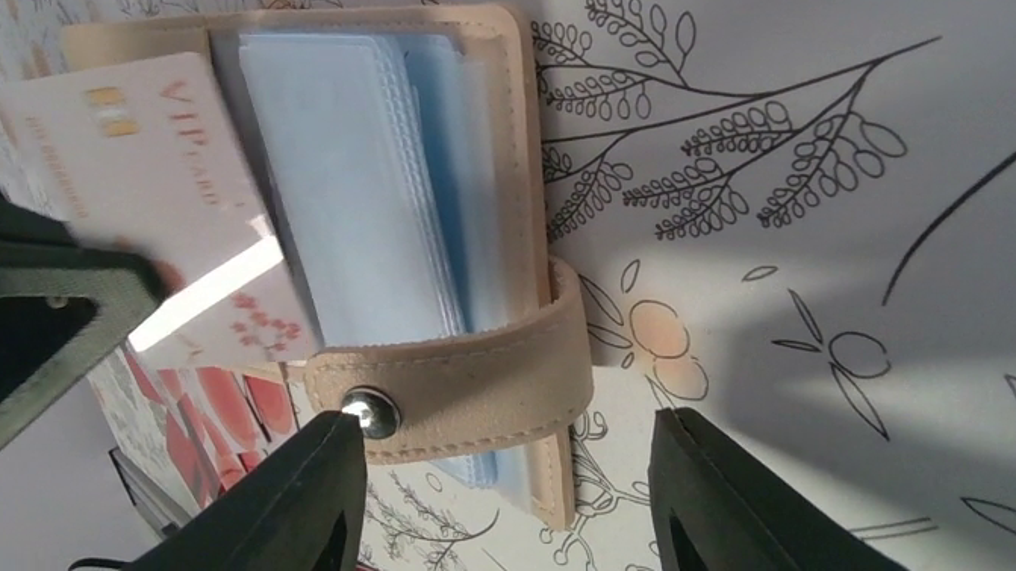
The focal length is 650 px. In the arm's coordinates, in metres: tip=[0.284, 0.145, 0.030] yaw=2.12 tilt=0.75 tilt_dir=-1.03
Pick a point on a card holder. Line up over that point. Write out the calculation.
Card holder: pixel (488, 390)
Spot straight below the gripper: (541, 424)
Offset right in the image ≈ -0.007 m
Offset up in the image ≈ 0.006 m
Image right, in the arm's axes = (cos(yaw), sin(yaw)) = (cos(2.12), sin(2.12)) = (-0.522, 0.853)
Image up, in the arm's axes = (-sin(yaw), cos(yaw)) = (-0.853, -0.522)
Move = offset right × image right + offset up × image up = -0.007 × (-0.522, 0.853) + 0.006 × (-0.853, -0.522) = (-0.001, -0.009) m
New position = tip + move = (0.284, 0.145) + (-0.001, -0.009) = (0.283, 0.136) m
Length of the move = √((-0.001)² + (-0.009)²) = 0.009 m
Lined up to begin with (within 0.02 m)? 0.009 < 0.02, so yes
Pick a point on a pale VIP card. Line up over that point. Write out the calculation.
Pale VIP card: pixel (123, 135)
Spot straight below the gripper: (541, 424)
Offset right in the image ≈ -0.113 m
Offset up in the image ≈ 0.026 m
Image right, in the arm's axes = (cos(yaw), sin(yaw)) = (cos(2.12), sin(2.12)) = (-0.522, 0.853)
Image up, in the arm's axes = (-sin(yaw), cos(yaw)) = (-0.853, -0.522)
Move = offset right × image right + offset up × image up = -0.113 × (-0.522, 0.853) + 0.026 × (-0.853, -0.522) = (0.037, -0.110) m
New position = tip + move = (0.284, 0.145) + (0.037, -0.110) = (0.321, 0.035) m
Length of the move = √(0.037² + (-0.110)²) = 0.116 m
Lined up to begin with (within 0.02 m)? 0.116 ≥ 0.02, so no
